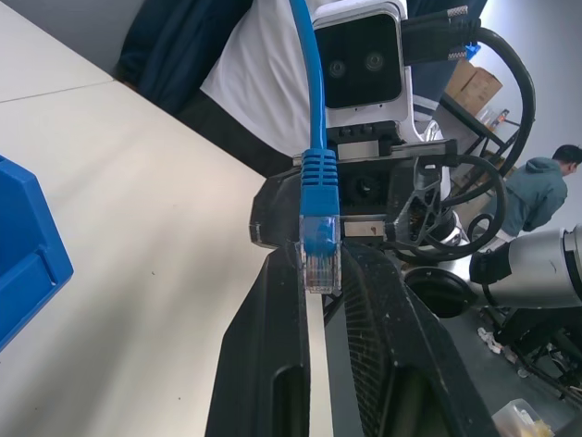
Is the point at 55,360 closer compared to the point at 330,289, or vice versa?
the point at 330,289

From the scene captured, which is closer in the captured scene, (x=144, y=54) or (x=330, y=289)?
(x=330, y=289)

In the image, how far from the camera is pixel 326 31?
6.31 inches

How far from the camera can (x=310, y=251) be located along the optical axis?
9.9 cm

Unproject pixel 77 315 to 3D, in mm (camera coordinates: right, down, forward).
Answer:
(-141, 64, 237)

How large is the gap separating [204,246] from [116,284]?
119mm

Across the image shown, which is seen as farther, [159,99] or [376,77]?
[159,99]

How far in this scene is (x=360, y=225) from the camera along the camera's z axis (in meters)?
0.153

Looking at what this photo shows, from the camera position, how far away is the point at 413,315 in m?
0.065

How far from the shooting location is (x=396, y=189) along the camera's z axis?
0.154m

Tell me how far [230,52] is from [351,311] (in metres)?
0.821

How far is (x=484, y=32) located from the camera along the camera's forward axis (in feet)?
0.502

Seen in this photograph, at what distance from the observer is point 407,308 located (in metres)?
0.066

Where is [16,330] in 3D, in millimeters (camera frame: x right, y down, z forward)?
(-133, 54, 174)

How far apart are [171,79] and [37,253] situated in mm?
723

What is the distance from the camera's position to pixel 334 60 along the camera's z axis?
0.536ft

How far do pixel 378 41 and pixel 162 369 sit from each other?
23.8 cm

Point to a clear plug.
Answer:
[320, 260]
